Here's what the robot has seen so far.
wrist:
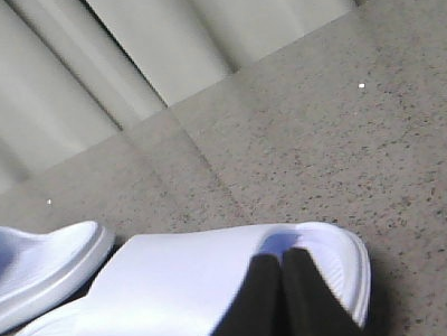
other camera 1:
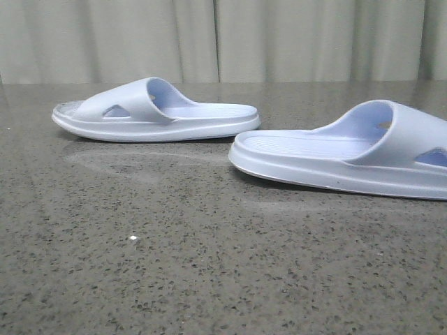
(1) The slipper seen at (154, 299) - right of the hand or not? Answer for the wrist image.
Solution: no
